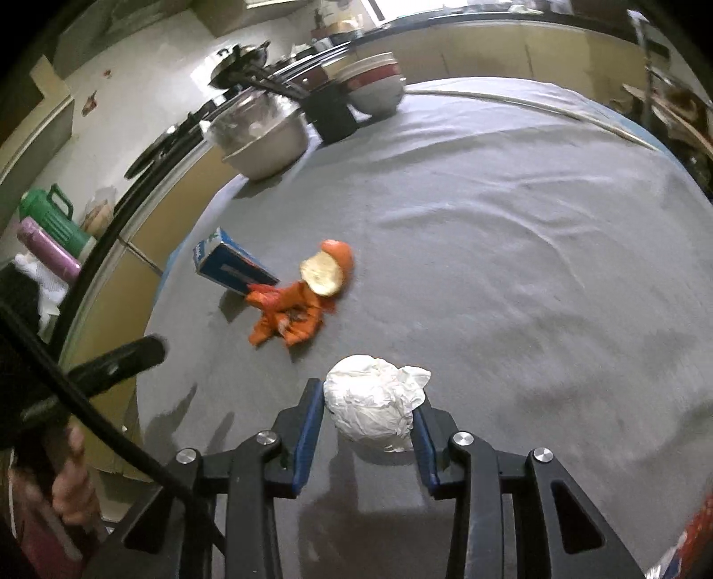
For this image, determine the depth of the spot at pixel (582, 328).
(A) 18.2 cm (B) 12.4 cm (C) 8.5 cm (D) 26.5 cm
(B) 12.4 cm

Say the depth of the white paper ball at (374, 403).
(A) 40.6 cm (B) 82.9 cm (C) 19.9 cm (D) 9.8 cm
(D) 9.8 cm

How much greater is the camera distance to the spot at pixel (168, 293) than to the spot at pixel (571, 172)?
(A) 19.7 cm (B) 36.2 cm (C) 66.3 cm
(A) 19.7 cm

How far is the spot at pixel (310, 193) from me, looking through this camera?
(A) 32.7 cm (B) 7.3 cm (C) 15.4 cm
(A) 32.7 cm

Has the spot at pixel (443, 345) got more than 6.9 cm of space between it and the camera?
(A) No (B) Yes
(B) Yes

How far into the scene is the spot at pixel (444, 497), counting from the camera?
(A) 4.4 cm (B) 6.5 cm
(B) 6.5 cm

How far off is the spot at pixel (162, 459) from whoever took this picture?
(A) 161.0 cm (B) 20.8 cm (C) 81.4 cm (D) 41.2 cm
(B) 20.8 cm

